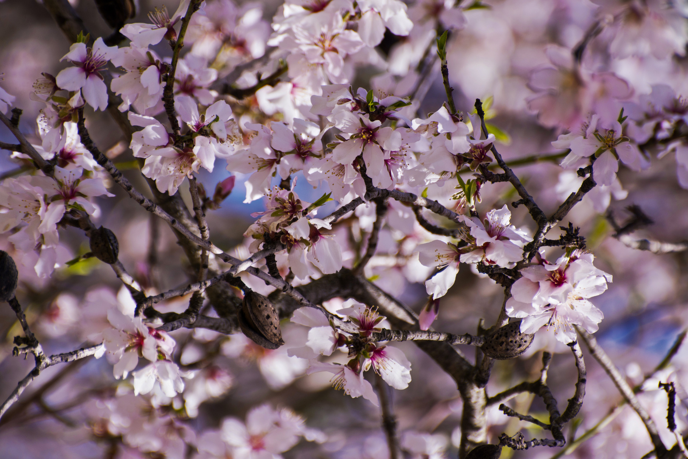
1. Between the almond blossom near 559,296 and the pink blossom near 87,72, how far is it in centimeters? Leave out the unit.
26.3
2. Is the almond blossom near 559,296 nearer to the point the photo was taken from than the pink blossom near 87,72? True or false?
True.
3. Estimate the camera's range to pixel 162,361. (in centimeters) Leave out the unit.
28.0
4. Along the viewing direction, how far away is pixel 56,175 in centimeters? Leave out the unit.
26.9
